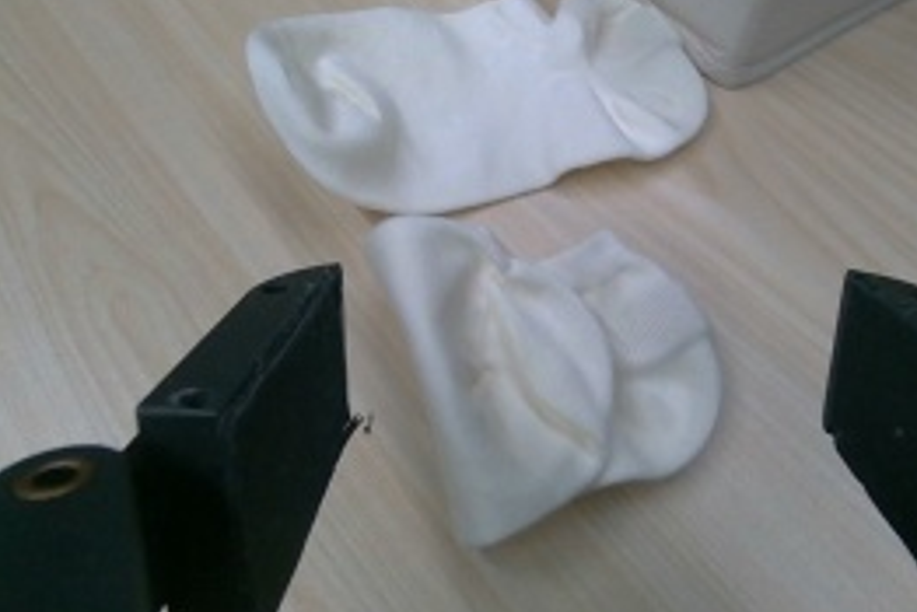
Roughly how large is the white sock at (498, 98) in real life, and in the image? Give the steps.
Actual span ≈ 14.4 cm
Edges: (278, 126), (698, 74)
Span in the image = √((698 − 278)² + (126 − 74)²) = 423 px
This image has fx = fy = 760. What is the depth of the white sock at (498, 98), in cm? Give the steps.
Distance = focal length × actual span ÷ span in the image = 760 × 14.4 ÷ 423 = 25.9 cm
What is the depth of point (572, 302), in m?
0.206
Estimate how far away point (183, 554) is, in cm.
6.8
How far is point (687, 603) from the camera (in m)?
0.191
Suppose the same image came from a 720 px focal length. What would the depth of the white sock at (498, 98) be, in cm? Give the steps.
Distance = focal length × actual span ÷ span in the image = 720 × 14.4 ÷ 423 = 24.5 cm
